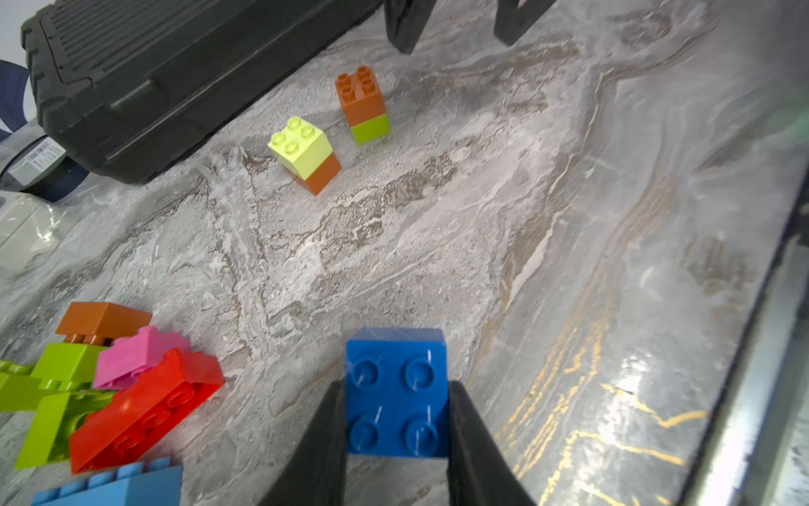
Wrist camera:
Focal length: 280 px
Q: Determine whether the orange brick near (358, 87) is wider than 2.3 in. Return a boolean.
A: false
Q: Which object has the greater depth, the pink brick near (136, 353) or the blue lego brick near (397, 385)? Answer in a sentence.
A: Between the pink brick near (136, 353) and the blue lego brick near (397, 385), the one lying at greater depth is the pink brick.
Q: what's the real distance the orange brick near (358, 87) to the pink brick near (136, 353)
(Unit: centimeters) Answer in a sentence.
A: Measured point to point, the orange brick near (358, 87) and the pink brick near (136, 353) are 21.6 cm apart.
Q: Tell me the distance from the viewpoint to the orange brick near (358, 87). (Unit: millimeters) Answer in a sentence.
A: From the viewpoint of this photo, the orange brick near (358, 87) is 218 mm away.
